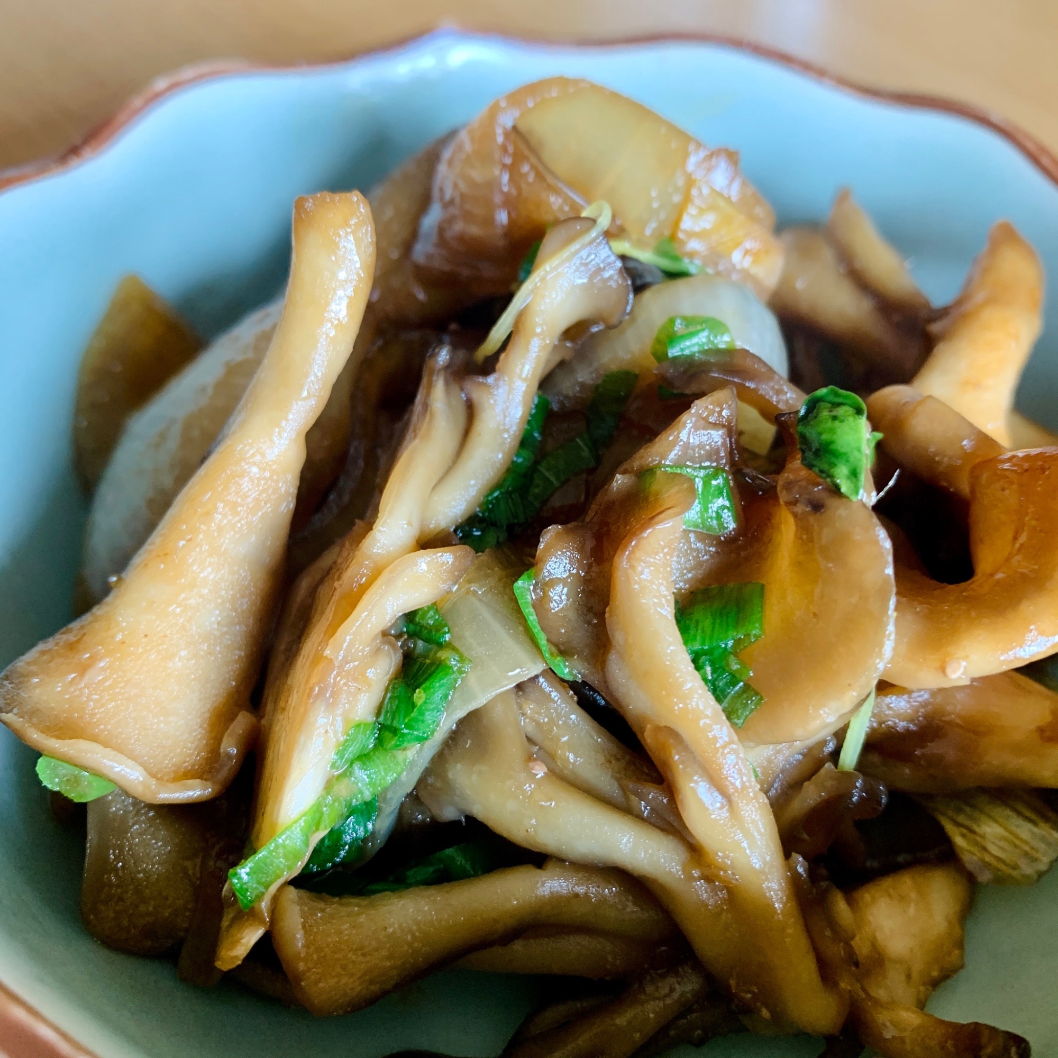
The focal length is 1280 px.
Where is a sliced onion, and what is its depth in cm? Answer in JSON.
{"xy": [488, 673], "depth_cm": 10.9}
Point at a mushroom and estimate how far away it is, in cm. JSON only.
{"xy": [392, 540], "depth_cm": 10.9}
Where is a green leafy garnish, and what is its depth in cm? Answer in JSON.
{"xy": [365, 763], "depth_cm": 10.8}
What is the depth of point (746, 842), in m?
0.11
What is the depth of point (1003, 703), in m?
0.12
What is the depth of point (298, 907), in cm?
10.6
